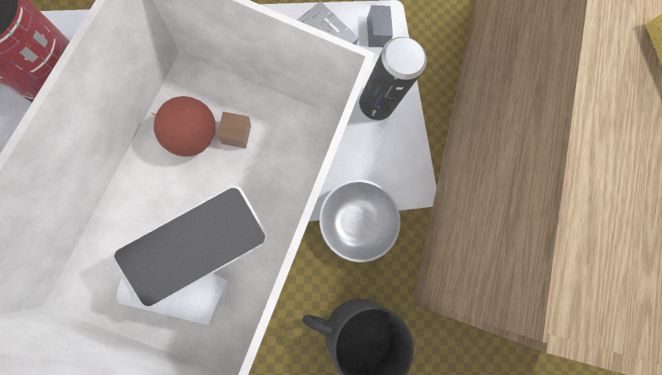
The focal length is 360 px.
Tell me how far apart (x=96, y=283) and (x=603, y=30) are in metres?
0.588

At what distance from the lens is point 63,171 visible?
37.6 centimetres

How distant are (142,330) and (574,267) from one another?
45.8 cm

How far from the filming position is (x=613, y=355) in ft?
0.819

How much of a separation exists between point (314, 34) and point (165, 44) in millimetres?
230

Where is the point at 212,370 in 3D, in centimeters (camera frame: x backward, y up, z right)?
(-43.8, -22.0, -14.2)

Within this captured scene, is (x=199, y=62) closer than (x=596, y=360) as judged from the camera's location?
No

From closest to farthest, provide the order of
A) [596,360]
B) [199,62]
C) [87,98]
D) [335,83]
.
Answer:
[596,360]
[87,98]
[335,83]
[199,62]

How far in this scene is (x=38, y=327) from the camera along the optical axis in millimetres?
373

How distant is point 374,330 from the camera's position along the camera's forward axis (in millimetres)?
475

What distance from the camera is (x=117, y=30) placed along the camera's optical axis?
0.372 metres

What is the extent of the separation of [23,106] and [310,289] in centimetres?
44.6

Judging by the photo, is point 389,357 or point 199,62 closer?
point 389,357

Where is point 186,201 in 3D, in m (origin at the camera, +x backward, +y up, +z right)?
(-0.477, -0.019, -0.189)

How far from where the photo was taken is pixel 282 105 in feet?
1.701

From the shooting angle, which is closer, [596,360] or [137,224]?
[596,360]

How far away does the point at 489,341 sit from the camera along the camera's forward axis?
1.626ft

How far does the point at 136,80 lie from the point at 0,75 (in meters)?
0.126

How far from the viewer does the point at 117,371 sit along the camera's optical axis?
34.5 centimetres

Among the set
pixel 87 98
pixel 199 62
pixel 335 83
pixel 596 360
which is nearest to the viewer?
pixel 596 360

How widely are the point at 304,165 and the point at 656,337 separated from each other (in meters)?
0.390

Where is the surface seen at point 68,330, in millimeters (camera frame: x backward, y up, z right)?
(-393, -155, -284)

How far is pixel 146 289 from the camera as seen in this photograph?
380 mm
